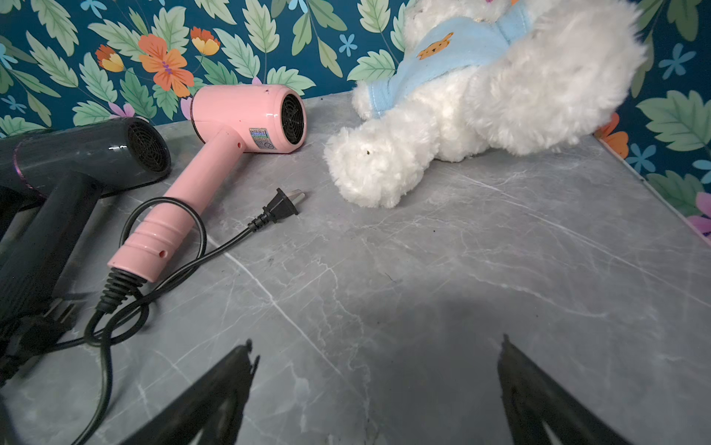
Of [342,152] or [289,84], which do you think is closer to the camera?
[342,152]

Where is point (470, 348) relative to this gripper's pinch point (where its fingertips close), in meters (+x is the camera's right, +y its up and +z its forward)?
(0.066, -0.028, 0.064)

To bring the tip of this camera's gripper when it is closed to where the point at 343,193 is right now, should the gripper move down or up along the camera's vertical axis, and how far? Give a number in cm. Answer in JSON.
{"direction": "up", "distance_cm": 6.8}

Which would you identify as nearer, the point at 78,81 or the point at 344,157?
the point at 344,157

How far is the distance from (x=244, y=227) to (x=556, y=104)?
0.865 ft

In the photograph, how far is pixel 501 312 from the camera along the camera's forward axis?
170mm

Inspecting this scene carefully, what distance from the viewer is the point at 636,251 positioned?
0.18 meters

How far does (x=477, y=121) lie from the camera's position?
189mm

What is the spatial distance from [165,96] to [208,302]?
378mm

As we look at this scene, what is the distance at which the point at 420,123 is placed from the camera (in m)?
0.20

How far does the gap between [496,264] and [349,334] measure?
0.12 metres

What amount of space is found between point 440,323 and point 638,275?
141 mm

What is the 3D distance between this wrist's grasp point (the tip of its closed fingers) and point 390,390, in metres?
0.08

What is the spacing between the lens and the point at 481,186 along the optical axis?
0.788 ft

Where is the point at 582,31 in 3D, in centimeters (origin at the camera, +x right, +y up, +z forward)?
(10.6, 8.5, 12.3)

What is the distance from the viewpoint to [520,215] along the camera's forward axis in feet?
0.71

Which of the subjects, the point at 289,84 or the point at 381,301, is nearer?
the point at 381,301

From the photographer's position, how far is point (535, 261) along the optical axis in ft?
0.62

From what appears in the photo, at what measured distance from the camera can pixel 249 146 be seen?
29.6cm

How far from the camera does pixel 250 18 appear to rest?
34.8 centimetres

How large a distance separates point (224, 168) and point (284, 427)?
229 mm

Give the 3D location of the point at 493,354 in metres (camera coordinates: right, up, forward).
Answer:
(0.079, -0.080, 0.156)

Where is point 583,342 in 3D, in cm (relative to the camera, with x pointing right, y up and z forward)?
(13.3, -7.2, 15.3)

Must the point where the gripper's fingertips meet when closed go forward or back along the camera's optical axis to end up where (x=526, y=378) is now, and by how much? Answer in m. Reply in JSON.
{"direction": "back", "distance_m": 0.021}

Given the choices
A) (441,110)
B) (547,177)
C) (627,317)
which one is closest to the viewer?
(627,317)

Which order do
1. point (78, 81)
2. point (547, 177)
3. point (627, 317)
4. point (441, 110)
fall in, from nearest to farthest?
point (627, 317)
point (441, 110)
point (547, 177)
point (78, 81)
